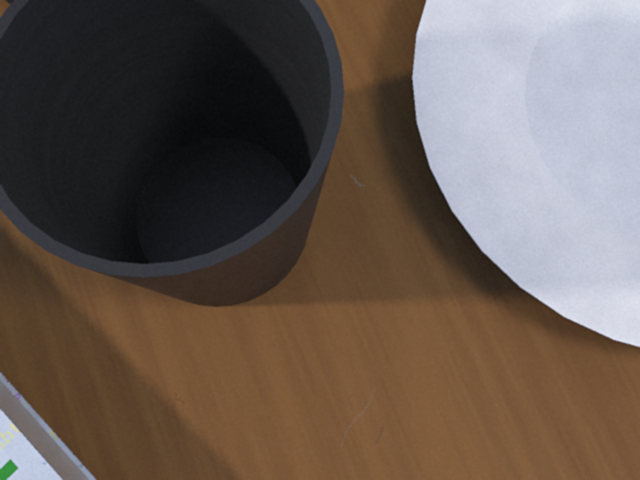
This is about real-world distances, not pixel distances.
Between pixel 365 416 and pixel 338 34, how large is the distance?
0.445 ft

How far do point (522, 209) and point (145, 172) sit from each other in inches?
4.96

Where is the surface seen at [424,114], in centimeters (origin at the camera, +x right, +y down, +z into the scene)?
(3.4, -4.1, 28.8)

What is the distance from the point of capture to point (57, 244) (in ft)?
0.652

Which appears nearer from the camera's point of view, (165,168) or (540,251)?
(540,251)

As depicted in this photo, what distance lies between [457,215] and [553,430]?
0.243ft

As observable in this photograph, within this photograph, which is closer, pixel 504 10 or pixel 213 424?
pixel 213 424

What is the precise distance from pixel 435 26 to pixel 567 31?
5.0 cm

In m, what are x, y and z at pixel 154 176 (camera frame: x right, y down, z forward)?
(-0.057, -0.022, 0.304)

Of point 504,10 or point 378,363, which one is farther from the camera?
point 504,10

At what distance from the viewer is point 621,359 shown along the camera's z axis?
28.5cm

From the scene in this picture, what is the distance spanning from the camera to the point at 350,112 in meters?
0.312

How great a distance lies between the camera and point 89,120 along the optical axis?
0.259 m

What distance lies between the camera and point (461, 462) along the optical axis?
27.8 cm

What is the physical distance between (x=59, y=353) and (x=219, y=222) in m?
0.068

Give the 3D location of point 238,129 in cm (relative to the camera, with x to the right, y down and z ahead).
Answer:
(-2.8, -3.7, 30.0)

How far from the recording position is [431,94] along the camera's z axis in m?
0.292

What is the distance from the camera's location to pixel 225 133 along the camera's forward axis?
304mm

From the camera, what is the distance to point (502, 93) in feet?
0.994

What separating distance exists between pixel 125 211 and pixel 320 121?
0.091 metres

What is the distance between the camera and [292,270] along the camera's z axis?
0.975ft
